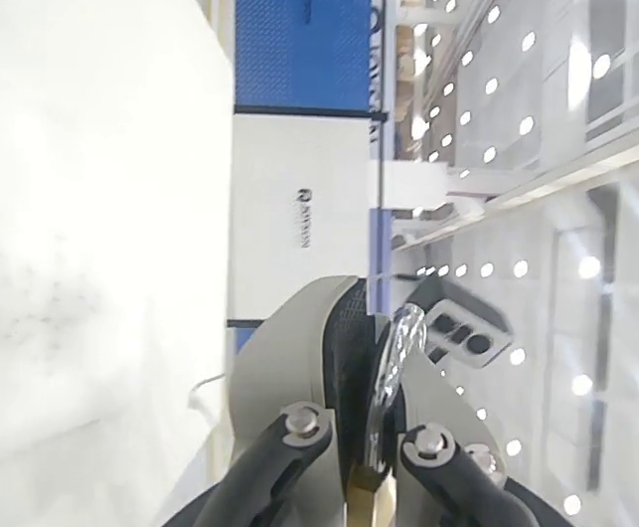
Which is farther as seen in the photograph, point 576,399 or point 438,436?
point 576,399

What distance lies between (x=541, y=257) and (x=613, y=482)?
8.714 feet

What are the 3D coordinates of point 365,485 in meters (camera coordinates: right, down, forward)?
(0.011, 0.053, 0.108)

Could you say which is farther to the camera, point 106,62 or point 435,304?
point 106,62

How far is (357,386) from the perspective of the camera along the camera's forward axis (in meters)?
0.116

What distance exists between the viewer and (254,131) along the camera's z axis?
3.397 metres

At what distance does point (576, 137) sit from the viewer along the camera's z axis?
15.830 ft

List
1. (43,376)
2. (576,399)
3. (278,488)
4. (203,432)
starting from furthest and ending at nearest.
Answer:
1. (576,399)
2. (203,432)
3. (43,376)
4. (278,488)

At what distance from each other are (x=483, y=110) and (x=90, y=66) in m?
6.549

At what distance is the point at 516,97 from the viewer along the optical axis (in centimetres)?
558.1

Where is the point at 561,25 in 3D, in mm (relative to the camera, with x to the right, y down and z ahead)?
(2490, -2467, 4881)

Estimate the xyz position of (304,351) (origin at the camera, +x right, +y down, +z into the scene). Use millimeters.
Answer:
(-3, 20, 108)

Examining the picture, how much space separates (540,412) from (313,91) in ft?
14.568

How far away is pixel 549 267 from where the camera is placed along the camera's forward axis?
540.3 cm

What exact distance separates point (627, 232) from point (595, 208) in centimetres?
49.1

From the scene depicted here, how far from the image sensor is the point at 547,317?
5.361 metres

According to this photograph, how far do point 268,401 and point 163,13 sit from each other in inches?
19.71

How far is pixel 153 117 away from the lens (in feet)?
1.586

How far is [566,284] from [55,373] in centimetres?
564.8

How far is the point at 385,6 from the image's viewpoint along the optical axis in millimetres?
3355

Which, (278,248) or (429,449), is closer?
(429,449)

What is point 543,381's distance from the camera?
5346 mm

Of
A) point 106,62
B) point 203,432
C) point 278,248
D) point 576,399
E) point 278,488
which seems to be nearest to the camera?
point 278,488
